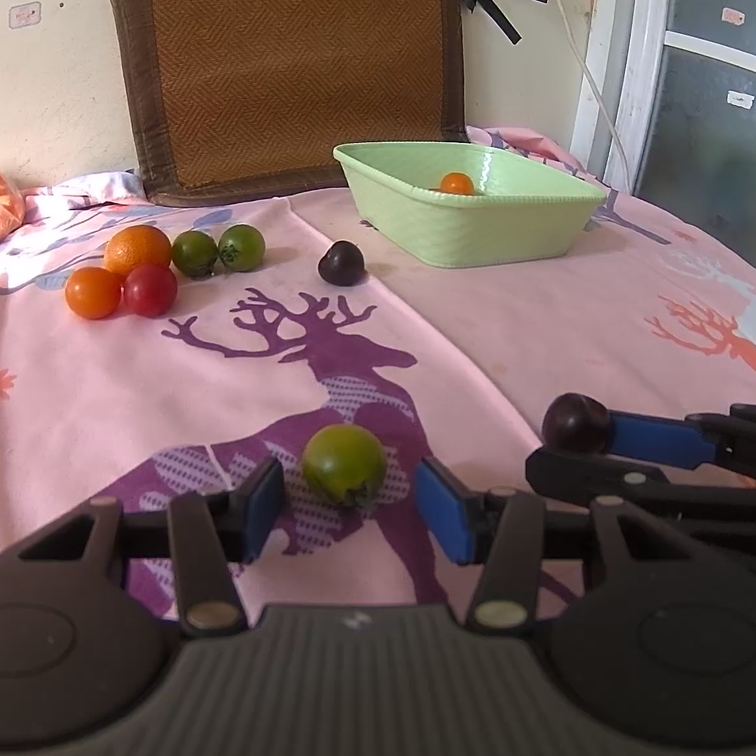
Width-wise, the green tomato @ <343, 463> comes in at 27 millimeters.
Between the green tomato @ <343, 463> and the green basket @ <466, 230>, the nearer to the camera turns out to be the green tomato.
The vector from the green tomato @ <343, 463> to the woven brown cushion @ <290, 44> has a length of 456 millimeters.
